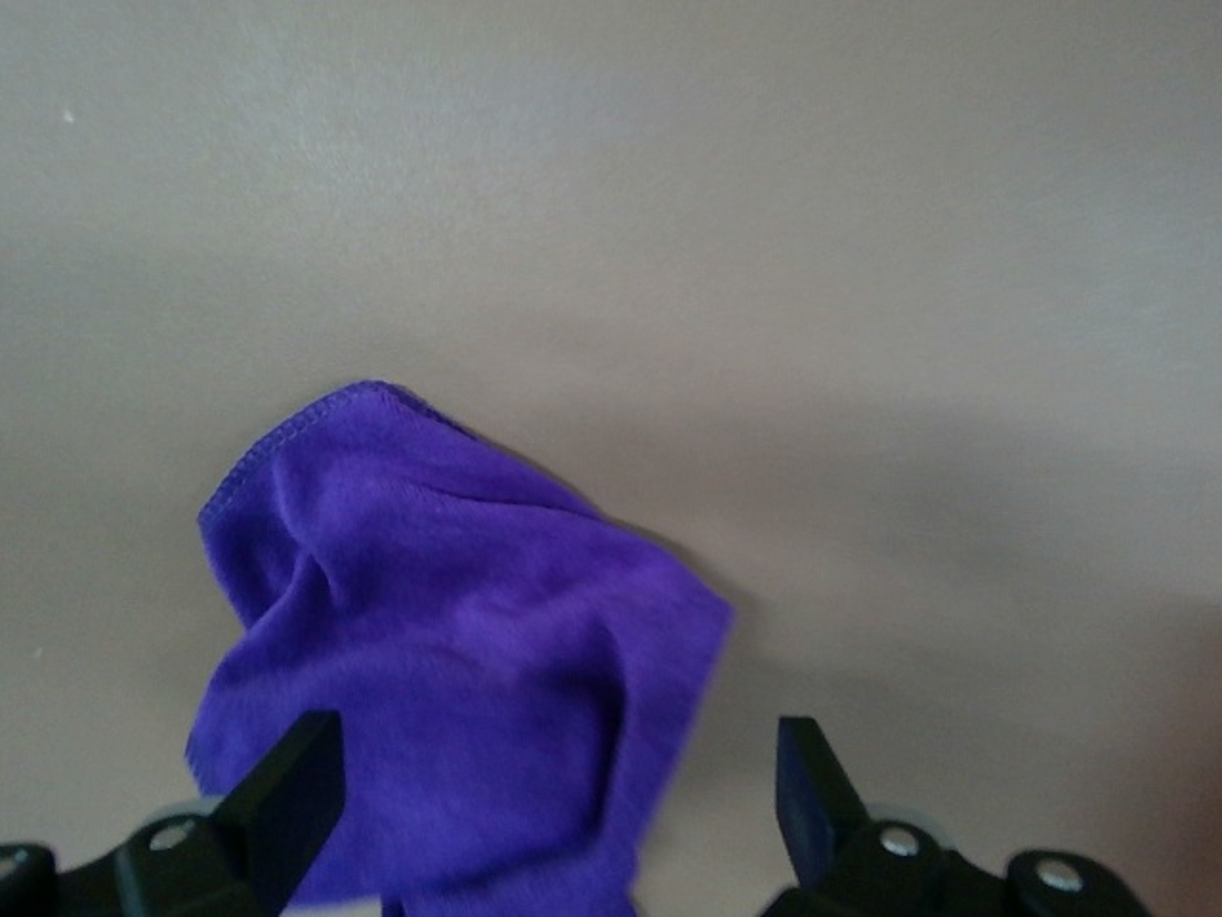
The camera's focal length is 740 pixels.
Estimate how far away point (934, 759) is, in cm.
23.5
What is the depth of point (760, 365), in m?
0.211
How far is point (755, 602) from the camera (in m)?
0.227
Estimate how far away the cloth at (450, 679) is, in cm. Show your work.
Physical span ≈ 14.1 cm
Edge pixels: (233, 606), (676, 757)
Span in the image = √((676 - 233)² + (757 - 606)²) = 468 px
Depth = focal length · physical span / span in the image = 740 · 14.1 / 468 = 22.3 cm
